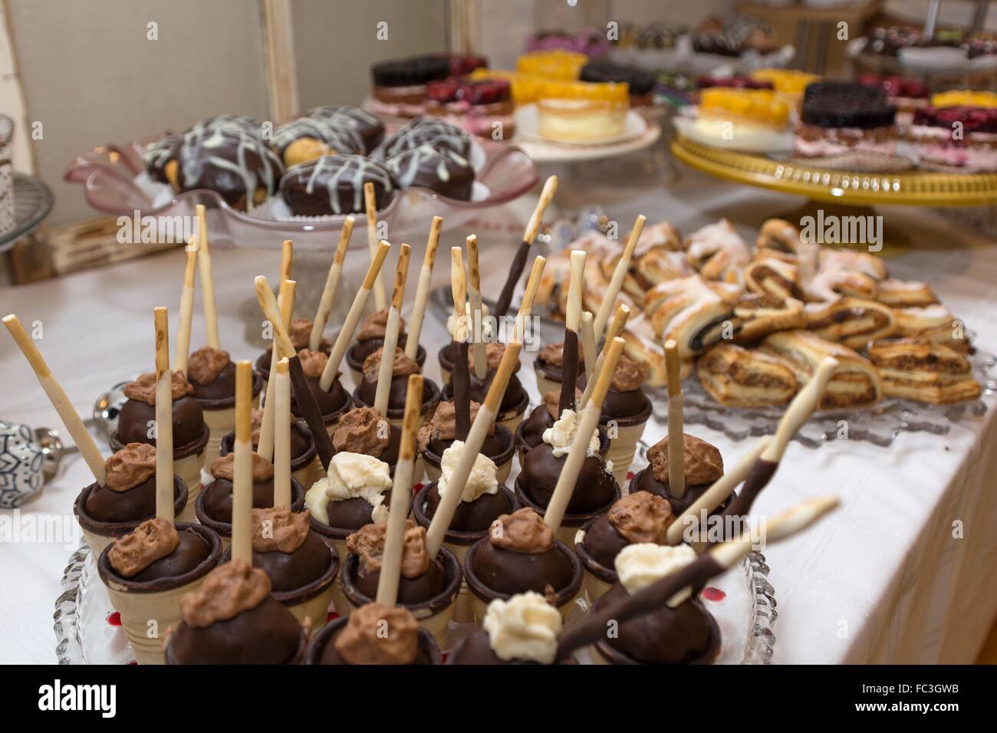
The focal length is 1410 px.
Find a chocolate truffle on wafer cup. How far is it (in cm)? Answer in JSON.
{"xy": [156, 541], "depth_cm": 56.5}
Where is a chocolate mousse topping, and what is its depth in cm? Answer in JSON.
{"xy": [225, 593], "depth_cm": 52.5}
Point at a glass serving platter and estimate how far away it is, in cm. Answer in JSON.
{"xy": [252, 231], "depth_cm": 83.3}
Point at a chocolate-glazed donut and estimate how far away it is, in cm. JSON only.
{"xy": [335, 185], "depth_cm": 86.6}
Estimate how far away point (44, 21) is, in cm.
97.0
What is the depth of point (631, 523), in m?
0.580
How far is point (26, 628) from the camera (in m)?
0.631
